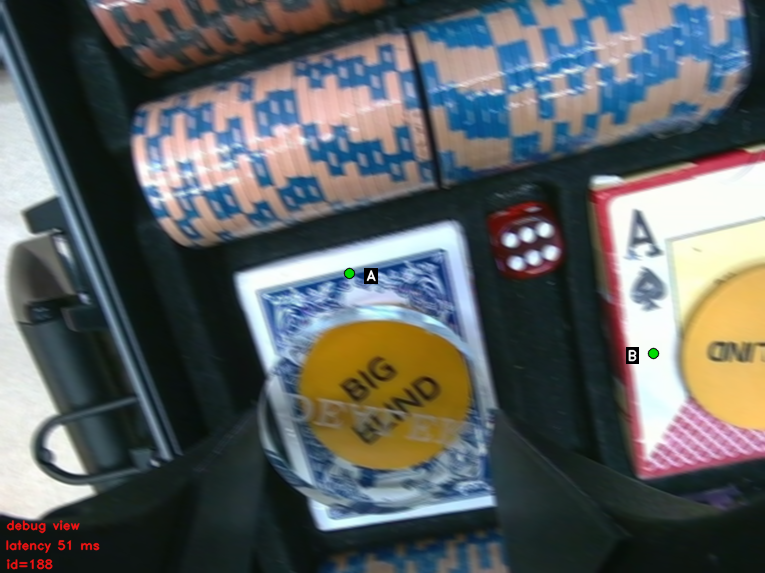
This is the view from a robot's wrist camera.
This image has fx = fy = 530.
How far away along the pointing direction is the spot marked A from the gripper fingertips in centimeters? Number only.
2.9

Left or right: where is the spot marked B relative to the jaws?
right

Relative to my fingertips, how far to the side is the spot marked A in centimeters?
0.8 left

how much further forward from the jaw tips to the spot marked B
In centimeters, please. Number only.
1.2

